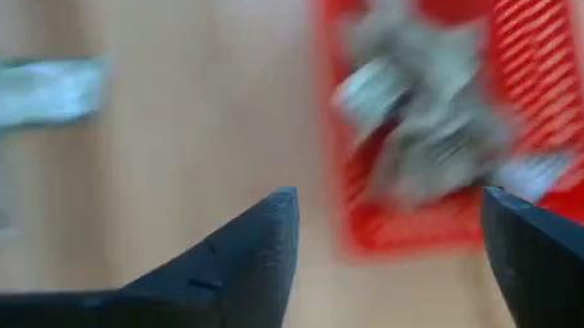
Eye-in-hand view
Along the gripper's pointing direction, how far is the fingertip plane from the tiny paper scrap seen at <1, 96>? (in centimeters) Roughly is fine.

11

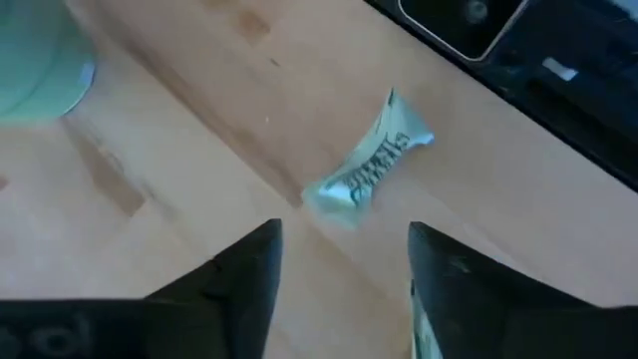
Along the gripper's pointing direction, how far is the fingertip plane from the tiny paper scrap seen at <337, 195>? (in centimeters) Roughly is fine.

3

